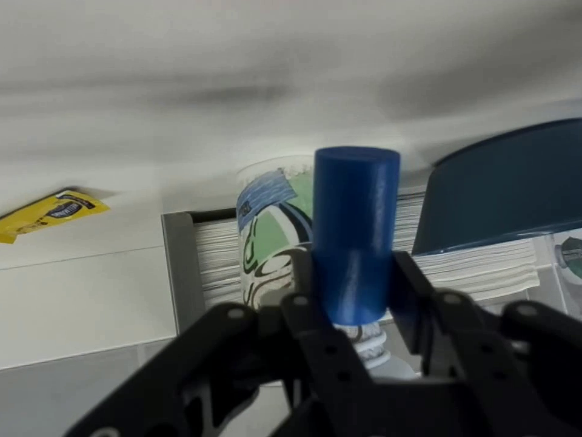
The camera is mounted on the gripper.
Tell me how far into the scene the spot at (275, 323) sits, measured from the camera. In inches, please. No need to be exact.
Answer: 5 inches
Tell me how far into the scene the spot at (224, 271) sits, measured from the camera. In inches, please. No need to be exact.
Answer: 14 inches
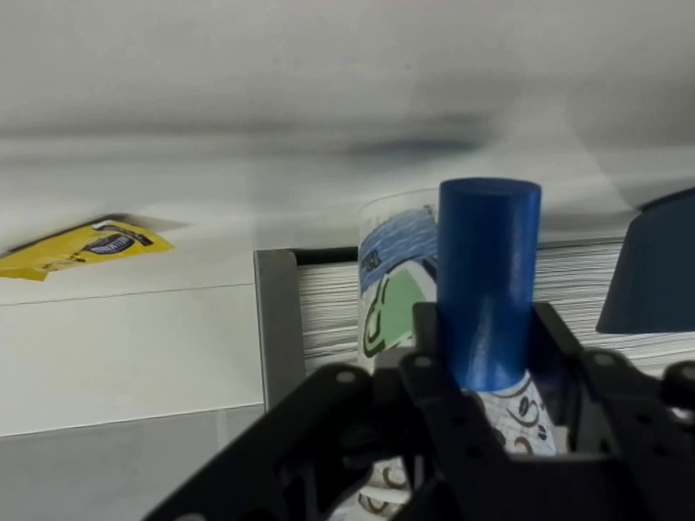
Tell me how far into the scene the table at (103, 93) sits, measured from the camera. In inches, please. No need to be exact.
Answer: 4 inches
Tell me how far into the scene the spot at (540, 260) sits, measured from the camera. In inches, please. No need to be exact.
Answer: 14 inches
